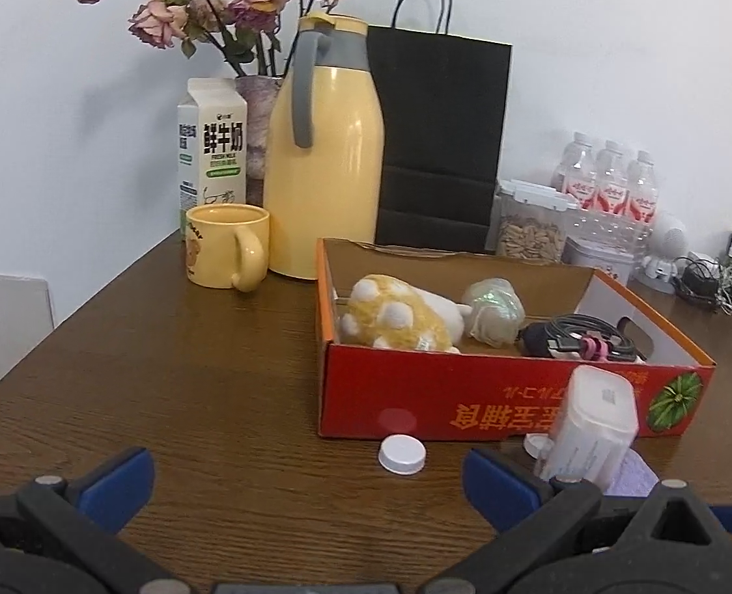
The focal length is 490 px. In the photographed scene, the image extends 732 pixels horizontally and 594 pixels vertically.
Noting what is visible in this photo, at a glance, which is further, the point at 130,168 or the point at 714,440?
the point at 130,168

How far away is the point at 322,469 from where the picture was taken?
0.937ft

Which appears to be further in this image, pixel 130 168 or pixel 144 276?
pixel 130 168

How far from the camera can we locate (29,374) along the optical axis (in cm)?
32.4

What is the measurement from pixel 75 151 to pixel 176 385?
655 mm

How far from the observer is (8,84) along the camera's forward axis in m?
0.690

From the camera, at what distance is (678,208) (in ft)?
2.510

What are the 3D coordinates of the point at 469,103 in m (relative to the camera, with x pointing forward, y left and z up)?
(0.618, -0.146, 0.264)

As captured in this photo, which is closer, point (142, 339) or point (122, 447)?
point (122, 447)

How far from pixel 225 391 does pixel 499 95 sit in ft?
1.704

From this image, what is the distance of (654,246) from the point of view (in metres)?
0.749

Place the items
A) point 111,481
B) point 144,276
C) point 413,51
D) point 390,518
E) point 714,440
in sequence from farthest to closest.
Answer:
1. point 413,51
2. point 144,276
3. point 714,440
4. point 390,518
5. point 111,481

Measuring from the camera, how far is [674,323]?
0.614 m

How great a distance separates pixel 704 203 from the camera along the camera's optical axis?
29.84 inches

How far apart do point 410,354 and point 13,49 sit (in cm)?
94.5

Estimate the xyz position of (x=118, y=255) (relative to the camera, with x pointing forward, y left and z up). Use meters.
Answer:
(0.828, 0.460, 0.085)

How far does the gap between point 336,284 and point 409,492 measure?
0.268 meters

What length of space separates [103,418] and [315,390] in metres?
0.159

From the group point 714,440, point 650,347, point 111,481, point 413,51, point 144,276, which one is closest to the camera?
point 111,481

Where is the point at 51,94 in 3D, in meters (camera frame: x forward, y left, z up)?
(0.706, 0.564, 0.392)

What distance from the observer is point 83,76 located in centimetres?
69.7

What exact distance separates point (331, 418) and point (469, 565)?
23.9 cm

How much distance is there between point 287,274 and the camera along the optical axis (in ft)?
1.846
